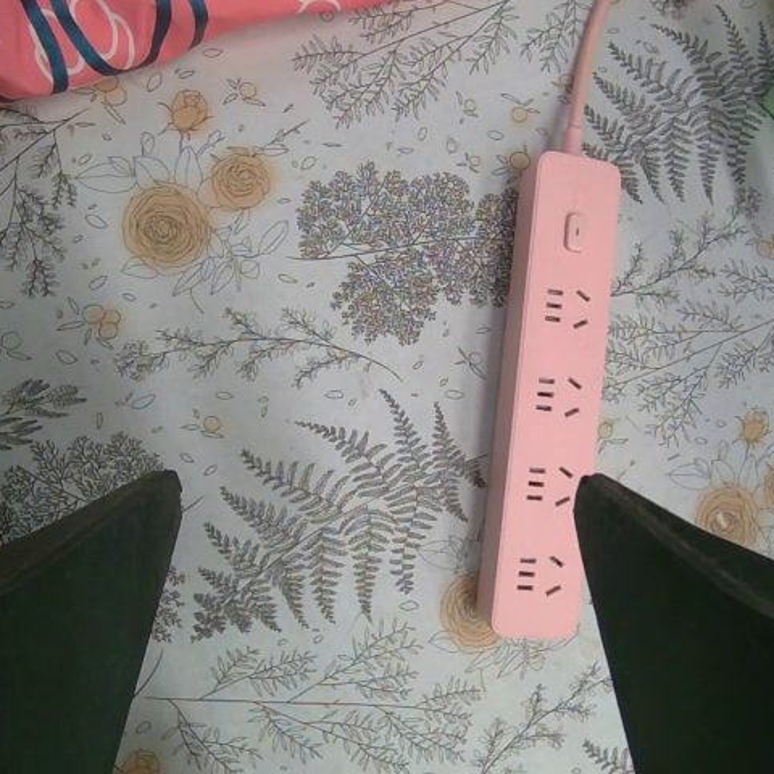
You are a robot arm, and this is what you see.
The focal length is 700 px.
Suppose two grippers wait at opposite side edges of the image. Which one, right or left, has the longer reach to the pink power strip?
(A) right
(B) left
(B) left
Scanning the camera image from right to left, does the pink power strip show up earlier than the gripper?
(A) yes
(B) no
(A) yes
